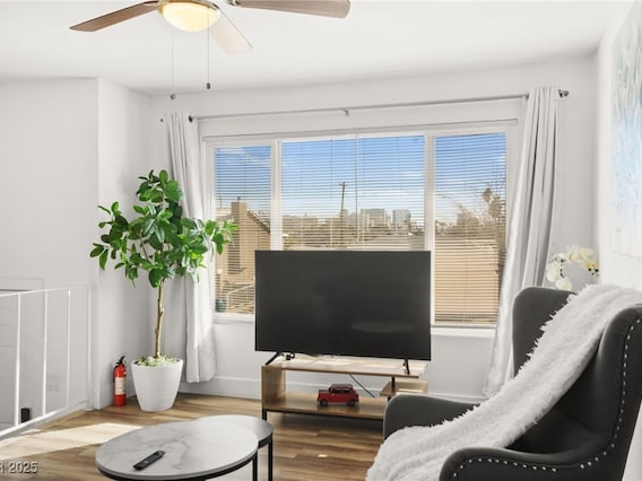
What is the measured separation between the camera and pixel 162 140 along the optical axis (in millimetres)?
4974

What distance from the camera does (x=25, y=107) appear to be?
15.3 ft

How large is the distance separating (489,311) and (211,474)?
273cm

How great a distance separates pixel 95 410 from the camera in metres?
4.42

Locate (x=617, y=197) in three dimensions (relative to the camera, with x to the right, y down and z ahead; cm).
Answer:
(134, -20, 256)

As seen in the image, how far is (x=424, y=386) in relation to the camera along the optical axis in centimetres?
392

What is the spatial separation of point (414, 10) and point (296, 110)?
167cm

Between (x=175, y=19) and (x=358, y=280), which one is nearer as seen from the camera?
(x=175, y=19)

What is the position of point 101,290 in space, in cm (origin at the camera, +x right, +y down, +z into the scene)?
(-170, 39, 449)

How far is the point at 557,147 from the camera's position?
382 cm

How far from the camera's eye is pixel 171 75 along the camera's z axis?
171 inches

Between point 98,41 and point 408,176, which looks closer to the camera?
point 98,41

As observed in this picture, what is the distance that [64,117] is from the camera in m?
4.54

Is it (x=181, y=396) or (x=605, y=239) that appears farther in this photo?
(x=181, y=396)

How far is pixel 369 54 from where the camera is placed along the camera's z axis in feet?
12.6

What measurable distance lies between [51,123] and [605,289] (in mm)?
4197

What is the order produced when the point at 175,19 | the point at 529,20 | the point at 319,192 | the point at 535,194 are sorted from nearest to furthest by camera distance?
the point at 175,19 < the point at 529,20 < the point at 535,194 < the point at 319,192

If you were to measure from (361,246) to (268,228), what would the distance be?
2.68 ft

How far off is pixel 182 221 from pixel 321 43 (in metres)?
1.71

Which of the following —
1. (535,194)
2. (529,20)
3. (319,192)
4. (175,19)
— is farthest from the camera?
(319,192)

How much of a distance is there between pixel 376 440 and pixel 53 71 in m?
3.50

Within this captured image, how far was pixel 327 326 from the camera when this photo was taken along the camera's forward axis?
402cm

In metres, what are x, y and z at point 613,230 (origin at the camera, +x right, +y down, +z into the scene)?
(1.42, -0.05, 2.76)
